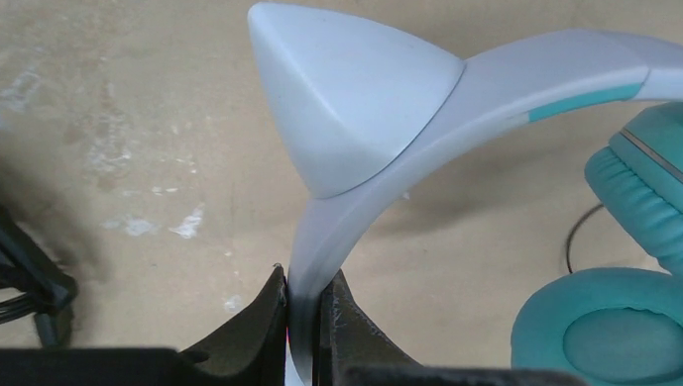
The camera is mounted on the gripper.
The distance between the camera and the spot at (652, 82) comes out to 3.4 inches.
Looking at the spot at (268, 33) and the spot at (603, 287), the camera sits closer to the spot at (268, 33).
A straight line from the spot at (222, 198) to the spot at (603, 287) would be 9.1 inches long.
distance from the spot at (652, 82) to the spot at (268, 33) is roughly 3.2 inches
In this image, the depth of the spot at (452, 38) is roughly 11.3 inches.
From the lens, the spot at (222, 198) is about 11.8 inches away.
